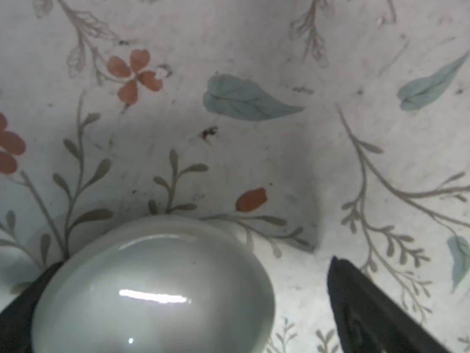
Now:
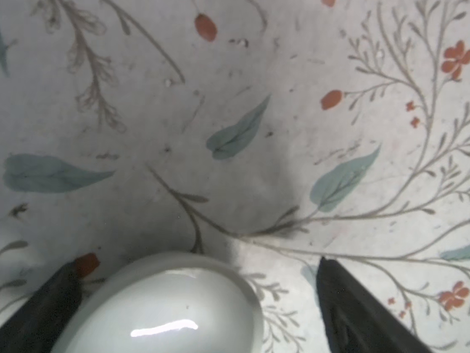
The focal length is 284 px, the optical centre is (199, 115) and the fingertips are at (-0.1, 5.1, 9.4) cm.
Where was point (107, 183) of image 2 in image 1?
[295, 119]
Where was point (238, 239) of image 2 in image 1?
[399, 198]
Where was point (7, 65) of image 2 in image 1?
out of view
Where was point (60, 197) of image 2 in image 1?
[249, 126]
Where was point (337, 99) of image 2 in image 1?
out of view
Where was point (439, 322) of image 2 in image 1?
out of view
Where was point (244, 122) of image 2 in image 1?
[438, 75]
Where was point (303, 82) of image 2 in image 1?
out of view
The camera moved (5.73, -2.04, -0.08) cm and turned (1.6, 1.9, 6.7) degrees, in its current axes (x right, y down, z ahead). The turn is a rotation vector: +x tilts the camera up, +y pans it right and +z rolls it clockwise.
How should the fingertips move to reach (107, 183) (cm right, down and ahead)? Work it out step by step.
Match in image 1: (295, 119)
Lens distortion: small
Corrected for the turn = (295, 119) rotated by (-1.6, -1.9, -6.7) degrees = (285, 116)
Disparity in x = 285 - 107 = 178 px
Pixels from centre = 285 - 199 = 86 px
Depth = (focal length * move right - pixels from centre * move ahead) / disparity = (284 * 5.73 - 86 * (-0.08)) / 178 = (1627.32 - (-6.88)) / 178 = 1634.2 / 178 = 9.2 cm
Right of the camera = (x - centre x) * depth / focal length = (107 - 199) * 9.2 / 284 = -3.0 cm
Down from the camera = (y - centre y) * depth / focal length = (183 - 115) * 9.2 / 284 = 2.2 cm
From the fingertips = (right, down, depth) - fingertips = (-3.0, 2.2, 9.2) - (-0.1, 5.1, 9.4) = (-2.9, -2.9, -0.2) cm
Would the fingertips close on that exact spot? no
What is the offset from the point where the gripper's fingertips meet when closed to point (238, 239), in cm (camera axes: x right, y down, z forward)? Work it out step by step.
Match in image 1: (399, 198)
Lens distortion: small
Corrected for the turn = (399, 198) rotated by (-1.6, -1.9, -6.7) degrees = (395, 182)
Disparity in x = 395 - 238 = 157 px
Pixels from centre = 395 - 199 = 196 px
Depth = (focal length * move right - pixels from centre * move ahead) / disparity = (284 * 5.73 - 196 * (-0.08)) / 157 = (1627.32 - (-15.68)) / 157 = 1643 / 157 = 10.5 cm
Right of the camera: about 1.4 cm
Down from the camera: about 4.3 cm
From the fingertips = (right, down, depth) - fingertips = (1.4, 4.3, 10.5) - (-0.1, 5.1, 9.4) = (1.5, -0.8, 1.1) cm
Would the fingertips close on that exact spot? maybe
